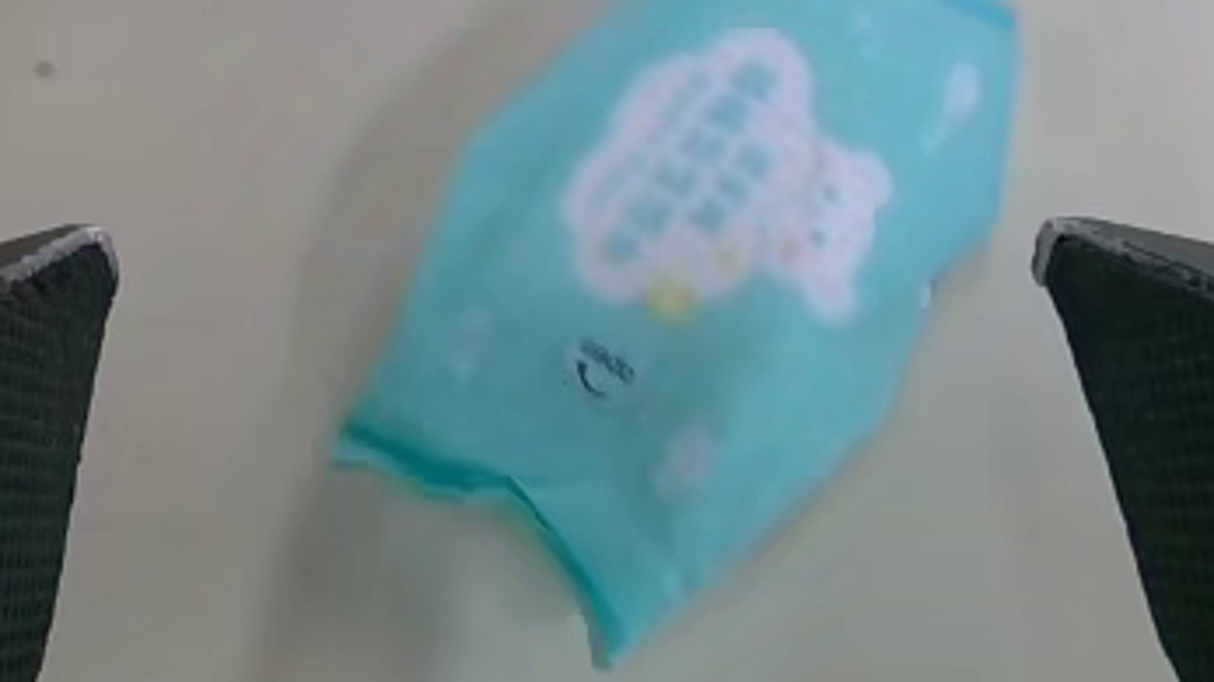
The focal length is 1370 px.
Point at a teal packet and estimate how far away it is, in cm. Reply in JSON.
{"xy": [690, 239], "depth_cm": 14.8}
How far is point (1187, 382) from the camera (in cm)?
8.4
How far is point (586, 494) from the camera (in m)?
0.14
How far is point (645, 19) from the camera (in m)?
0.17
